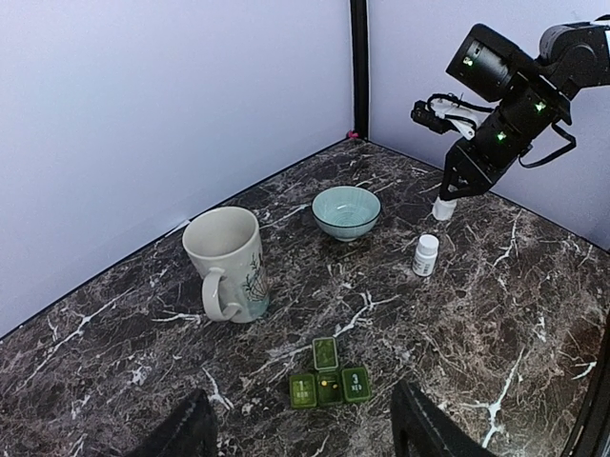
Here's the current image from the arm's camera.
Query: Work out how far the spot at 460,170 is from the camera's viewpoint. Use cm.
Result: approximately 34.9 centimeters
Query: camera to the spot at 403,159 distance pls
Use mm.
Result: approximately 733 millimeters
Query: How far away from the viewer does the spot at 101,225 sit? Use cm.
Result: approximately 52.3 centimeters
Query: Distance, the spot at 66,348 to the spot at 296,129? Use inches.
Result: approximately 25.9 inches
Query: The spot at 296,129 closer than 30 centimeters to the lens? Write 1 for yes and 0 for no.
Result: 0
